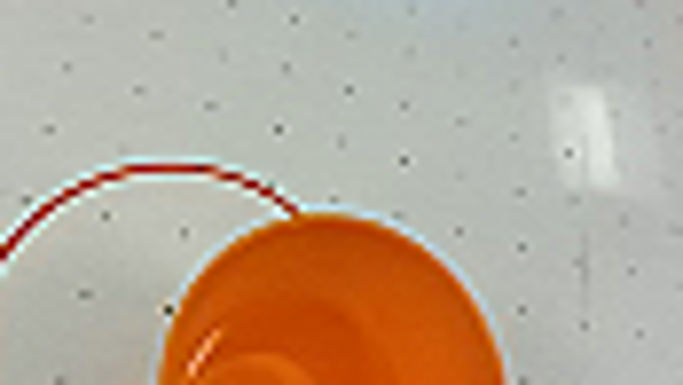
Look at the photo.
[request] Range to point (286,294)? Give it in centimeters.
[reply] 19.8 centimeters
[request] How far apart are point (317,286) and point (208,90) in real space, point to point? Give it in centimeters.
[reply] 10.3 centimeters
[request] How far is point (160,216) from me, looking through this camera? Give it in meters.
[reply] 0.237 meters
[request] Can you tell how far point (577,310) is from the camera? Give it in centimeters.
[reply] 27.5 centimeters
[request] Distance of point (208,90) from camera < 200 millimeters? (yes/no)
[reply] No
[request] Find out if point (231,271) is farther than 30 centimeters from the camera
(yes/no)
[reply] No
